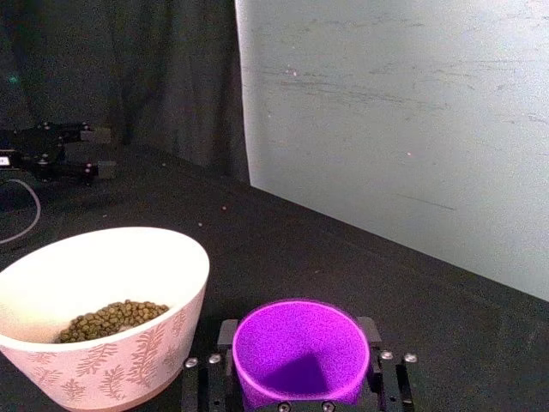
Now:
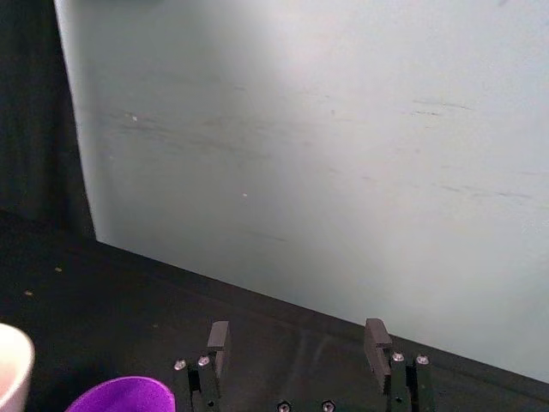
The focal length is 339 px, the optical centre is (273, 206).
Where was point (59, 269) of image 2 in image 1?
[224, 208]
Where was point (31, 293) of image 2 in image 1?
[202, 225]
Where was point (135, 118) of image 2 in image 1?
[295, 74]
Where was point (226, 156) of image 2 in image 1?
[390, 109]
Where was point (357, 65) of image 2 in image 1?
out of view
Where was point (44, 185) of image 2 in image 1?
[212, 141]
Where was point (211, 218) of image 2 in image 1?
[366, 179]
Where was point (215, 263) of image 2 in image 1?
[366, 229]
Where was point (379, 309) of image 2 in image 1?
out of view
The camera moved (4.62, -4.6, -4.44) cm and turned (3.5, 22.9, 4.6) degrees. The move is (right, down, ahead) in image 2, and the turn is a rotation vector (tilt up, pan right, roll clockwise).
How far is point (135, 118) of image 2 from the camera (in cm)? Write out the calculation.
In image 1: (295, 74)
Lens distortion: small
With the camera's turn undone = (295, 74) rotated by (-3.5, -22.9, -4.6) degrees = (146, 94)
Disparity in y = 94 − 118 = -24 px
Pixels from centre = 94 − 206 = -112 px
Depth = (focal length × move down − pixels from centre × move ahead) ÷ disparity = (339 × (-4.6) − (-112) × (-4.44)) ÷ (-24) = (-1559.4 − 497.28) ÷ (-24) = -2056.68 ÷ (-24) = 85.7 cm
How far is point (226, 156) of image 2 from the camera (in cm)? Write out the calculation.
In image 1: (390, 109)
Lens distortion: small
With the camera's turn undone = (390, 109) rotated by (-3.5, -22.9, -4.6) degrees = (243, 132)
Disparity in y = 132 − 156 = -24 px
Pixels from centre = 132 − 206 = -74 px
Depth = (focal length × move down − pixels from centre × move ahead) ÷ disparity = (339 × (-4.6) − (-74) × (-4.44)) ÷ (-24) = (-1559.4 − 328.56) ÷ (-24) = -1887.96 ÷ (-24) = 78.7 cm
